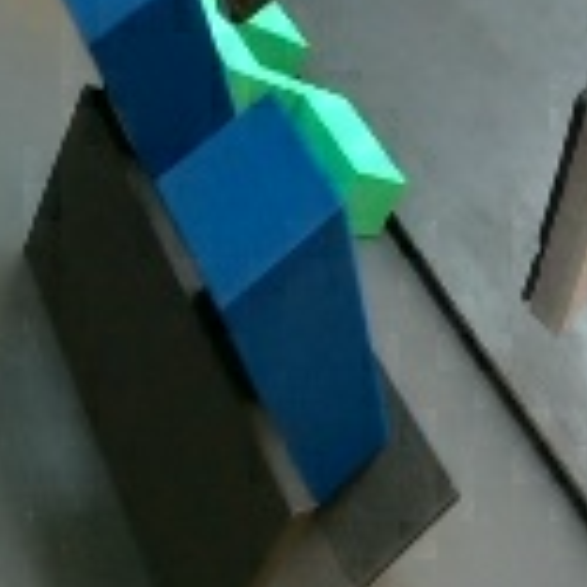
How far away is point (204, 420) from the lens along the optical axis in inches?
6.99

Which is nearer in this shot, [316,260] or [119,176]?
[316,260]

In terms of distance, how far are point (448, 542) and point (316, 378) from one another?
119 millimetres

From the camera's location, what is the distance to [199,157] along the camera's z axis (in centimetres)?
15.9

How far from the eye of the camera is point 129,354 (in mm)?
199

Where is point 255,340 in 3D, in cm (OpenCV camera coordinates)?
(-0.8, 0.7, 15.7)

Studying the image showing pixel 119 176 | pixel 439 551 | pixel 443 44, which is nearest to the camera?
pixel 119 176

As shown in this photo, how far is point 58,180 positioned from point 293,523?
0.115m

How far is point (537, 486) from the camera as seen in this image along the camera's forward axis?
34.2 cm

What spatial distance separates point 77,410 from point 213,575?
0.199 feet

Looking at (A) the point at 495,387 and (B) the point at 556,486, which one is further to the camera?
(A) the point at 495,387

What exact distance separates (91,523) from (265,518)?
0.053 metres

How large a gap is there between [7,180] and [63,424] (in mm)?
83

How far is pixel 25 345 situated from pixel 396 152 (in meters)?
0.278

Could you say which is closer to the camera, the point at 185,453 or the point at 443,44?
the point at 185,453

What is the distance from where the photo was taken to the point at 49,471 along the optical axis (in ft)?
0.634

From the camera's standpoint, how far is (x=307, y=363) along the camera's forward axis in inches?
6.89

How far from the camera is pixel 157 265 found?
0.627ft

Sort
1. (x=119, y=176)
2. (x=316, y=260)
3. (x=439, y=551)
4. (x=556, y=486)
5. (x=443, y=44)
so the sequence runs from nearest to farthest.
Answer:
(x=316, y=260) < (x=119, y=176) < (x=439, y=551) < (x=556, y=486) < (x=443, y=44)

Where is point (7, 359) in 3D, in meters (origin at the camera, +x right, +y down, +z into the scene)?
(-0.078, 0.013, 0.208)

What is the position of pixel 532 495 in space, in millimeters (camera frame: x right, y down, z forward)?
(111, 70, 334)

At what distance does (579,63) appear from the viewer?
0.449m

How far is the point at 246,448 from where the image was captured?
16.8 cm
